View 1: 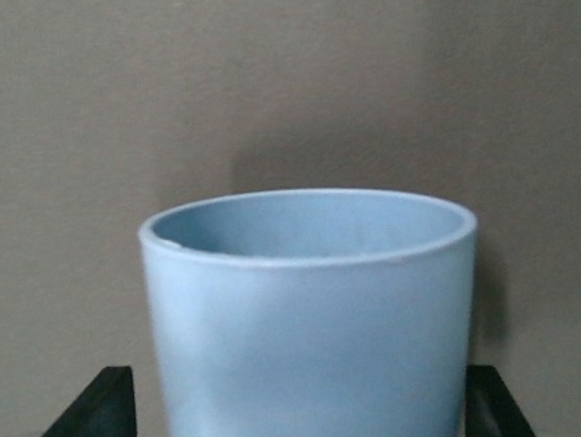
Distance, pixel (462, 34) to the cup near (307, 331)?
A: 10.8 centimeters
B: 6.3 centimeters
A
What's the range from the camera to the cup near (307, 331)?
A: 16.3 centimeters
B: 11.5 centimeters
B
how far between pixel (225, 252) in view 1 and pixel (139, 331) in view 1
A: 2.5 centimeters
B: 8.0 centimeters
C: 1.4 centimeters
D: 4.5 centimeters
D
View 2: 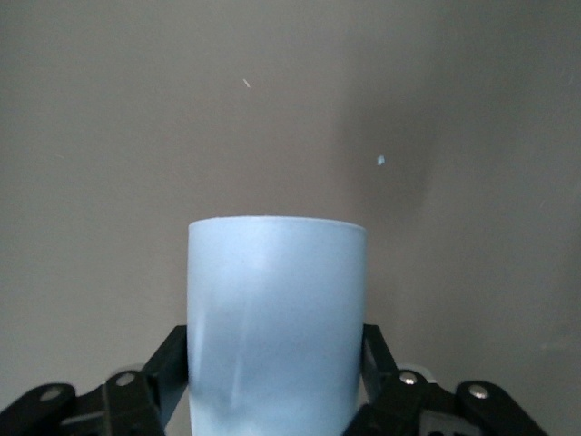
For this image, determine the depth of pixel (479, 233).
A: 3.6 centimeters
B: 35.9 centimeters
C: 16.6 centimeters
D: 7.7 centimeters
B
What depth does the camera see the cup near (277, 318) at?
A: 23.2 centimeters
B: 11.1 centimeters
B
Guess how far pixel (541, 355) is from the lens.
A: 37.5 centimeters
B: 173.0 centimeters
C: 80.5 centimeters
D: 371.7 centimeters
A
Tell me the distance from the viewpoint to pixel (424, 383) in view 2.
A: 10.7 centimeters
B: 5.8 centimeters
A
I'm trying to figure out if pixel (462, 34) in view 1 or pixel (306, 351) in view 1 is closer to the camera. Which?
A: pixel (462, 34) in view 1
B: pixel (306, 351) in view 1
B
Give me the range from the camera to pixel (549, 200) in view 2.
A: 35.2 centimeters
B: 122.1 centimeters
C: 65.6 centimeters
A
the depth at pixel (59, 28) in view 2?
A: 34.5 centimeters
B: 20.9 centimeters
A
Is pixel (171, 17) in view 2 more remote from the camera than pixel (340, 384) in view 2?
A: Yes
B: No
A
